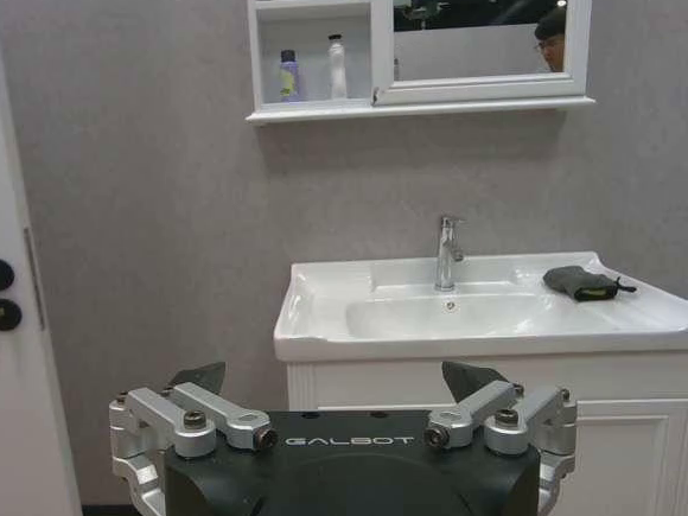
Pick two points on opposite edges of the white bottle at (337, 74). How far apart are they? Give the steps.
Real span ≈ 14.4 cm
Opposite edges: (336, 34), (339, 97)
Span in the image = √((339 - 336)² + (97 - 34)²) = 63 px
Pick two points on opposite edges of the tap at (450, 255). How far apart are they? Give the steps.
Real span ≈ 18.9 cm
Opposite edges: (447, 290), (454, 216)
Span in the image = √((454 - 447)² + (290 - 216)²) = 74 px
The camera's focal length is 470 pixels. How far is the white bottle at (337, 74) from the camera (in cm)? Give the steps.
Depth = focal length × real span / span in the image = 470 × 14.4 / 63 = 107.4 cm
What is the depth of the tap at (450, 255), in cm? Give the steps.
Depth = focal length × real span / span in the image = 470 × 18.9 / 74 = 120.0 cm
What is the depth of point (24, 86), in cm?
116.8
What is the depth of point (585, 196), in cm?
118.8
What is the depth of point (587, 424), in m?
0.83
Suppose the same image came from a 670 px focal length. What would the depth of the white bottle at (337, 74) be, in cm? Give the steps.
Depth = focal length × real span / span in the image = 670 × 14.4 / 63 = 153.1 cm
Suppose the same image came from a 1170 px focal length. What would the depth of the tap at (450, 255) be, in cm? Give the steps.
Depth = focal length × real span / span in the image = 1170 × 18.9 / 74 = 298.8 cm
